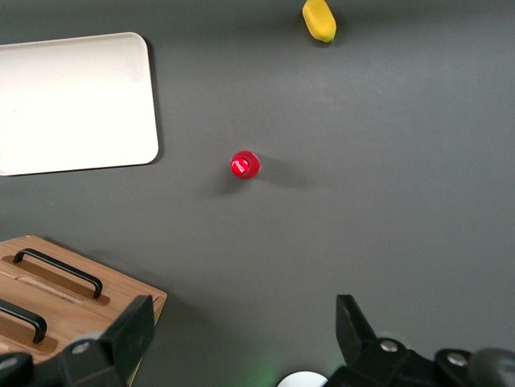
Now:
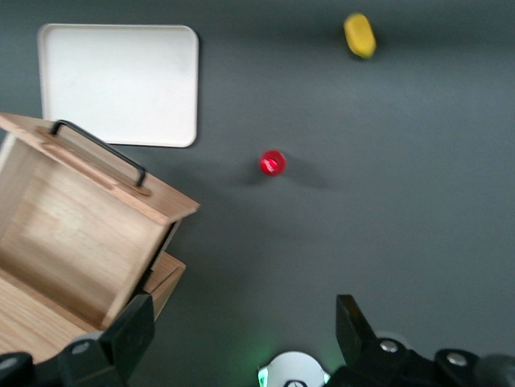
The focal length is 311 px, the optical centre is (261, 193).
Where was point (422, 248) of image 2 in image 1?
[419, 236]
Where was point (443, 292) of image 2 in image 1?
[449, 280]
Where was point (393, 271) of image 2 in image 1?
[393, 265]
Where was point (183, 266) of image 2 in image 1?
[164, 295]
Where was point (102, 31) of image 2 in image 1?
[41, 48]
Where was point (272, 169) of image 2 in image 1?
[245, 172]
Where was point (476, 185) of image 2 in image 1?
[465, 161]
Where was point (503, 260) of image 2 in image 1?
[505, 235]
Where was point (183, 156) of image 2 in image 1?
[148, 173]
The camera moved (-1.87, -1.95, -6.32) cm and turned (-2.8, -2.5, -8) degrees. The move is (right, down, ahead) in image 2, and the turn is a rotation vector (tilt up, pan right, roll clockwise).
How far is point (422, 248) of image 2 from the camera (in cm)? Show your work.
In image 1: (419, 236)
Lens distortion: small
With the camera's turn undone = (419, 236) rotated by (2.8, 2.5, 8) degrees = (429, 244)
Parallax in x = 429 − 422 = 7 px, too small to triangulate
Estimated depth ≈ 71.4 cm
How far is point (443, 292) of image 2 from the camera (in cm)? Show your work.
In image 1: (449, 280)
Lens distortion: small
With the camera's turn undone = (449, 280) rotated by (2.8, 2.5, 8) degrees = (452, 292)
Parallax in x = 452 − 443 = 9 px, too small to triangulate
Estimated depth ≈ 72.6 cm
